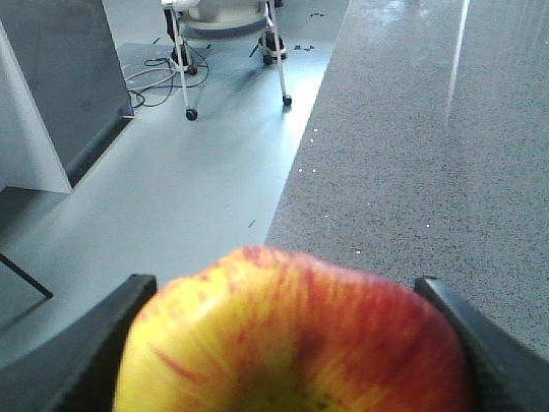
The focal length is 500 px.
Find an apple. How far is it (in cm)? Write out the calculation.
Position in the image: (289, 356)
Endpoints: (125, 346), (460, 346)
Span in the image = 460 − 125 = 335 px
Physical span ≈ 6.1 cm
Distance = focal length × physical span / span in the image = 500 × 6.1 / 335 = 9.1 cm
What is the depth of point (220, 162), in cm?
228.3
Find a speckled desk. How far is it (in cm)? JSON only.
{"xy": [451, 141], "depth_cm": 84.8}
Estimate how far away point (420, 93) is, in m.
0.981
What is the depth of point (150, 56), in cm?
322.4
